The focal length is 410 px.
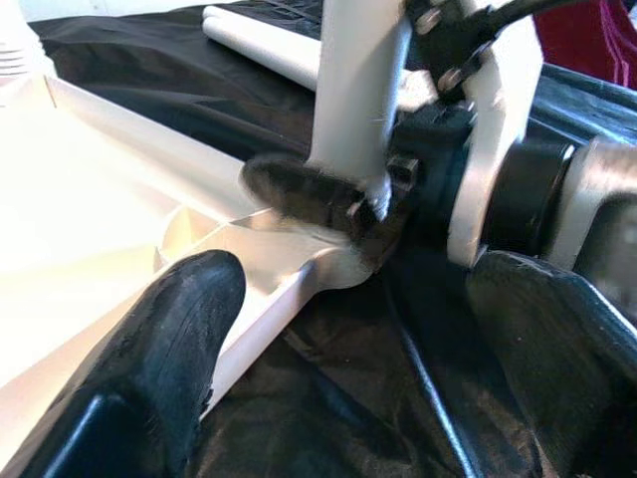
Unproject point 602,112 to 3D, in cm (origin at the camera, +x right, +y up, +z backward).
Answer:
(29.1, 13.3, -41.5)

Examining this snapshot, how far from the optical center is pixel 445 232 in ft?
0.488

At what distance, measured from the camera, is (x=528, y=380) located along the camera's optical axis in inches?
3.07

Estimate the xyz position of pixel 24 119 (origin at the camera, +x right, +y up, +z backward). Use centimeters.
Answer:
(-22.2, 9.0, -29.6)

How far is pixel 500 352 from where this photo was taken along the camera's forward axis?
8.8cm

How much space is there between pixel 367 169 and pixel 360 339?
3.23 inches

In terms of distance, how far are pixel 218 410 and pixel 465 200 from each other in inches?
4.99

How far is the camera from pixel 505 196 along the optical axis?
0.133 metres

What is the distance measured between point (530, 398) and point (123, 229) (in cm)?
21.3

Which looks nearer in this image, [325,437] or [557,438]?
[557,438]

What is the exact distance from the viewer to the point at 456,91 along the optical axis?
0.413 ft

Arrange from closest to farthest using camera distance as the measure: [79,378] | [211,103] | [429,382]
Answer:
[79,378]
[429,382]
[211,103]

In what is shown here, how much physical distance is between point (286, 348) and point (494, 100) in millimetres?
134

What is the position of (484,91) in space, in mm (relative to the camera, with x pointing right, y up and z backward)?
(49, 45, -121)

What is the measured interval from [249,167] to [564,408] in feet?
0.491

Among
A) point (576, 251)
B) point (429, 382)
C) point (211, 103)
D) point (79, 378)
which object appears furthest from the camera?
point (211, 103)

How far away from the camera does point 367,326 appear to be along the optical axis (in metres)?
0.201

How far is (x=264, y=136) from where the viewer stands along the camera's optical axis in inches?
12.25

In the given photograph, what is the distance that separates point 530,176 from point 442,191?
1.11 inches

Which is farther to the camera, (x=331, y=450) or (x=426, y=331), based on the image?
(x=426, y=331)

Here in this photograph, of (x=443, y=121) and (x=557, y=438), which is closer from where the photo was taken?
(x=557, y=438)

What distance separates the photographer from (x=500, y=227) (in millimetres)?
138

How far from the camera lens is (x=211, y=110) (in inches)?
13.09
